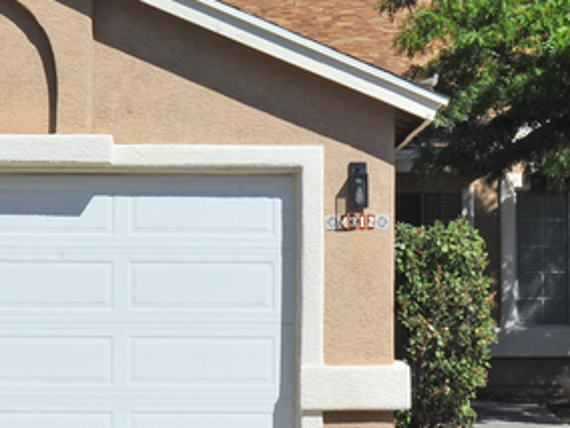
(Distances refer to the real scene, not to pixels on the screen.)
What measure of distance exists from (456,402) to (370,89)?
3.06 metres

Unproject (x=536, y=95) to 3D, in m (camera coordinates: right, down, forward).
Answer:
(2.31, -1.09, 12.02)

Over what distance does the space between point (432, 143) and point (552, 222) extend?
2.59 metres

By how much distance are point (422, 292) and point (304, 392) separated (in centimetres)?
203

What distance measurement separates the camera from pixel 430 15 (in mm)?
11296

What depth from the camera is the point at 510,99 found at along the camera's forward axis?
11.8 m

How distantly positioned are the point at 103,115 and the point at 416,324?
10.9 ft

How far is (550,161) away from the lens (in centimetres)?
1130

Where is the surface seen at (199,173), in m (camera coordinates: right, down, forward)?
(-0.65, -0.31, 9.65)

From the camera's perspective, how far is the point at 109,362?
9538 mm

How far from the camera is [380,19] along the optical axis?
16.2 meters

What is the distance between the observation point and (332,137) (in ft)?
31.7

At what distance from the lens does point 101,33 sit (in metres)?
9.53

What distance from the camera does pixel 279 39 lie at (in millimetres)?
9396

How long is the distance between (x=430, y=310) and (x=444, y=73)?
2.27 m

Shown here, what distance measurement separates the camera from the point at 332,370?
9397mm

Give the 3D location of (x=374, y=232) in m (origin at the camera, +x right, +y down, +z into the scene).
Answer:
(0.66, 0.14, 9.57)

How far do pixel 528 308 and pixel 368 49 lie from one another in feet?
11.3
